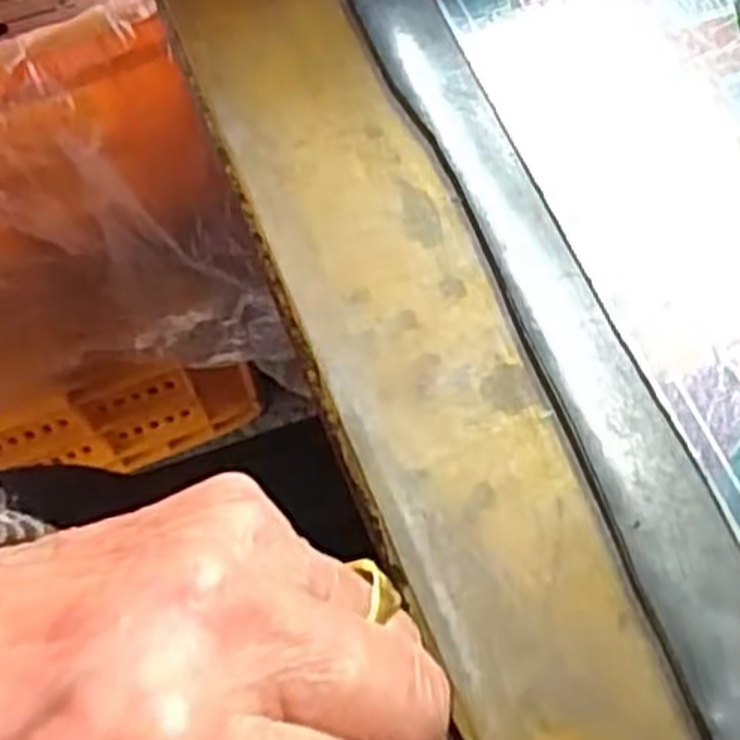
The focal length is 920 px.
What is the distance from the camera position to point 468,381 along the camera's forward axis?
0.809 ft

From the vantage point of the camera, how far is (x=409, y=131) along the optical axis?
272 millimetres

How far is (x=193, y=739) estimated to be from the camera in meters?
0.143

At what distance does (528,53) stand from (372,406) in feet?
0.423

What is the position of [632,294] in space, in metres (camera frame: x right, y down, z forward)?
(0.074, -0.021, 0.252)

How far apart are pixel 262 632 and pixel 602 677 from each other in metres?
0.098

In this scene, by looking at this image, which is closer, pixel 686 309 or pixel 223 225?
pixel 686 309

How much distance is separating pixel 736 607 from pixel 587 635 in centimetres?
3.6

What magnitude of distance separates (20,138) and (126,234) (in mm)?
103

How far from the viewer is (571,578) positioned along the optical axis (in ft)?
0.749

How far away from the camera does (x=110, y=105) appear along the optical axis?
0.486 meters

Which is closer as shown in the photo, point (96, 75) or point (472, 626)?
point (472, 626)

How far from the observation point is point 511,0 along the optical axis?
29.4 cm

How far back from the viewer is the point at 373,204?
26.3 cm

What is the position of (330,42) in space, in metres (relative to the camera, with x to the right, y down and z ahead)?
(-0.013, -0.105, 0.283)

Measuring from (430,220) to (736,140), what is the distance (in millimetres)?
102

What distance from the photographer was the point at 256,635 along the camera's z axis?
0.159m

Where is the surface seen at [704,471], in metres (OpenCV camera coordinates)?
(0.086, 0.025, 0.237)

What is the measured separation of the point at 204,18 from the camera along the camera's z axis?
288 millimetres

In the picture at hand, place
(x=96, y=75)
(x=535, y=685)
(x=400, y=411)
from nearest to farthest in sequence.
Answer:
(x=535, y=685) < (x=400, y=411) < (x=96, y=75)

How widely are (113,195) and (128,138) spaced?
41 millimetres

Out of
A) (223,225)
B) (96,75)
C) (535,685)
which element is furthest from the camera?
(223,225)

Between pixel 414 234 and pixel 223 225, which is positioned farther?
pixel 223 225
